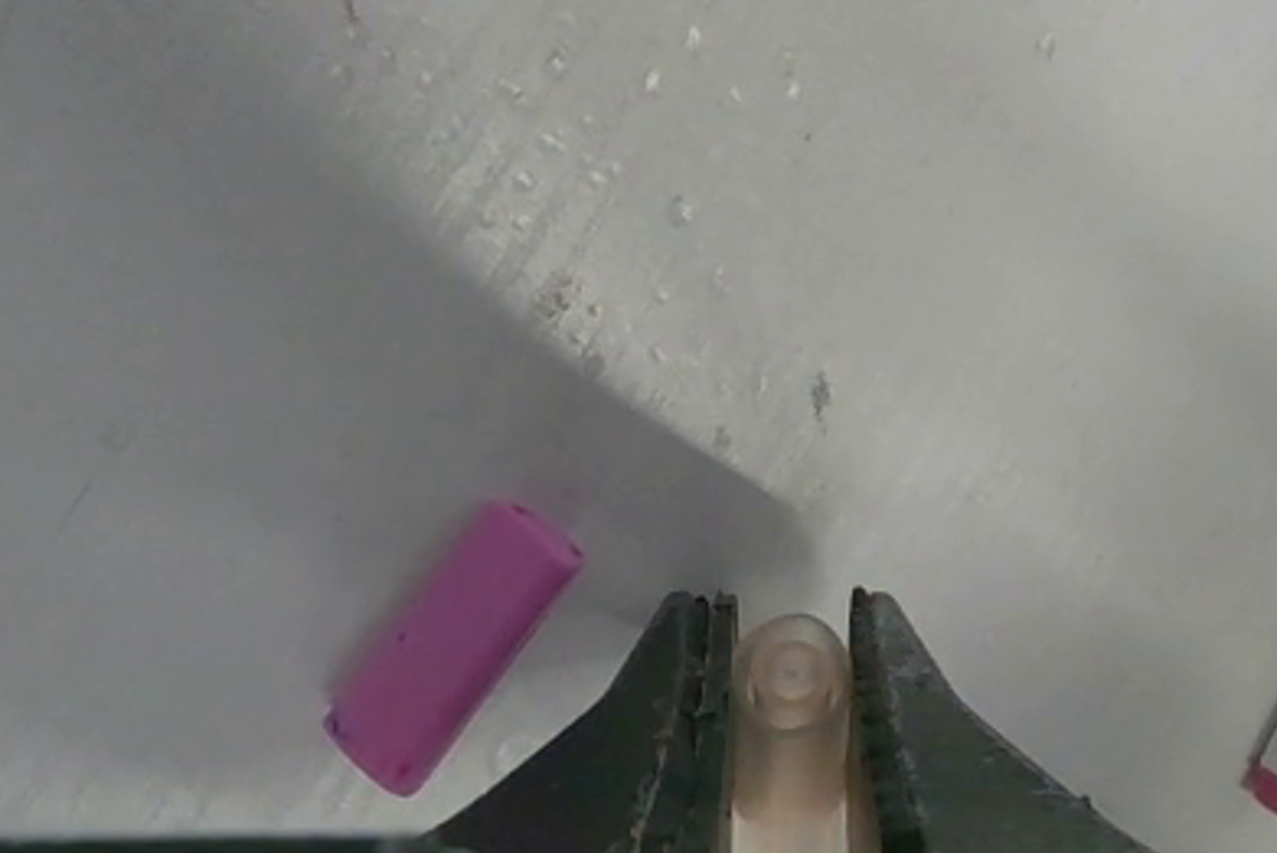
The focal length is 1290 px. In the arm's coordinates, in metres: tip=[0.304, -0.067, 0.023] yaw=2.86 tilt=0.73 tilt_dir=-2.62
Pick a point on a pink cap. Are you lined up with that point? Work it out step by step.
Pink cap: pixel (429, 668)
Where the gripper would land, going straight down: (764, 594)
Gap right in the picture ≈ -0.042 m
Gap up in the picture ≈ 0.005 m (measured parallel to the ground, though from here the point appears below the landing spot)
Picture right, in the arm's axes = (cos(yaw), sin(yaw)) = (cos(2.86), sin(2.86)) = (-0.961, 0.278)
Picture up, in the arm's axes = (-sin(yaw), cos(yaw)) = (-0.278, -0.961)
Move = gap right * picture right + gap up * picture up = -0.042 * (-0.961, 0.278) + 0.005 * (-0.278, -0.961) = (0.039, -0.016) m
Target = tip + move = (0.304, -0.067) + (0.039, -0.016) = (0.343, -0.083) m
Distance to move = sqrt(0.039^2 + (-0.016)^2) = 0.042 m
Lined up (within 0.02 m)? 0.042 >= 0.02, so no
